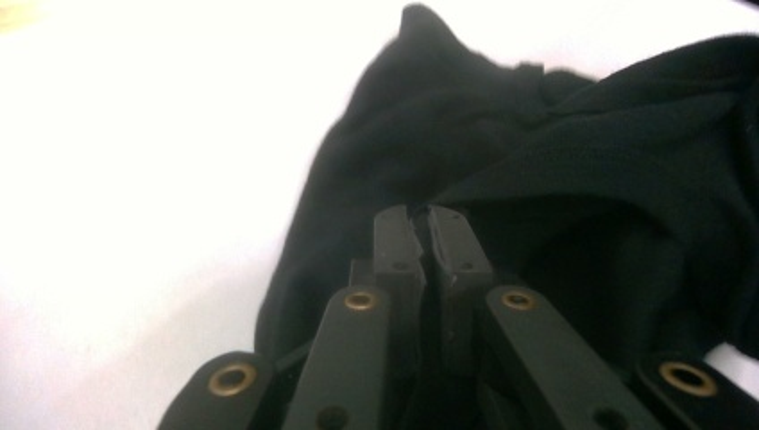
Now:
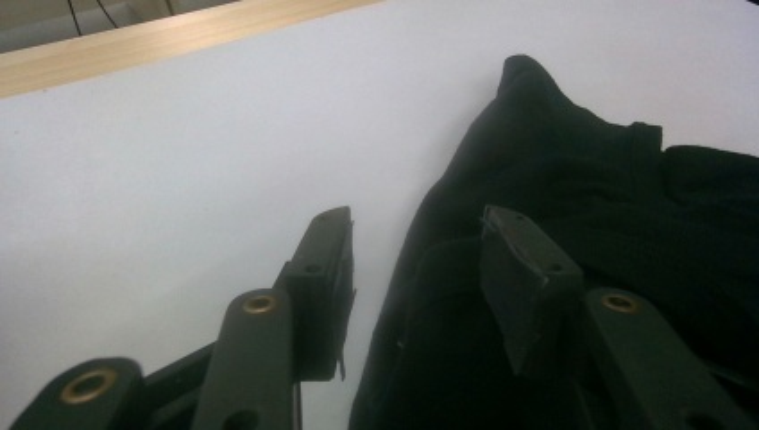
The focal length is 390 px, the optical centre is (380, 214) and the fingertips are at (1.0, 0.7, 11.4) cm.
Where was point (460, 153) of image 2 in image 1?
[358, 93]
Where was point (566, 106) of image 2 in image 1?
[458, 50]
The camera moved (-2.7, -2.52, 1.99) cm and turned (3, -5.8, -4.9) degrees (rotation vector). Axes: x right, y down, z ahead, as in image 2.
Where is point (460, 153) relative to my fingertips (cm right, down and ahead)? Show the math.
Match in image 1: (358, 93)
Lens distortion: small
Without the rotation = (358, 93) rotated by (-3, 5.8, 4.9) degrees = (407, 115)
Disparity in x = 407 − 460 = -53 px
Pixels from centre = 407 − 380 = 27 px
Depth = (focal length × move right − pixels from centre × move ahead) ÷ disparity = (390 × (-2.7) − 27 × 1.99) ÷ (-53) = (-1053 − 53.73) ÷ (-53) = -1106.73 ÷ (-53) = 20.9 cm
Right of the camera = (x − centre x) × depth ÷ focal length = (460 − 380) × 20.9 ÷ 390 = 4.3 cm
Down from the camera = (y − centre y) × depth ÷ focal length = (153 − 214) × 20.9 ÷ 390 = -3.3 cm
Offset = (right, down, depth) − fingertips = (4.3, -3.3, 20.9) − (1.0, 0.7, 11.4) = (3.3, -4.0, 9.5) cm
Would closing now pinch that exact spot? no
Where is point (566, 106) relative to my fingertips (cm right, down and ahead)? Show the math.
Match in image 1: (458, 50)
Lens distortion: small
Without the rotation = (458, 50) rotated by (-3, 5.8, 4.9) degrees = (511, 78)
Disparity in x = 511 − 566 = -55 px
Pixels from centre = 511 − 380 = 131 px
Depth = (focal length × move right − pixels from centre × move ahead) ÷ disparity = (390 × (-2.7) − 131 × 1.99) ÷ (-55) = (-1053 − 260.69) ÷ (-55) = -1313.69 ÷ (-55) = 23.9 cm
Right of the camera ≈ 11.5 cm
Down from the camera ≈ -6.7 cm
Offset = (right, down, depth) − fingertips = (11.5, -6.7, 23.9) − (1.0, 0.7, 11.4) = (10.5, -7.4, 12.5) cm
Would closing now pinch that exact spot? no
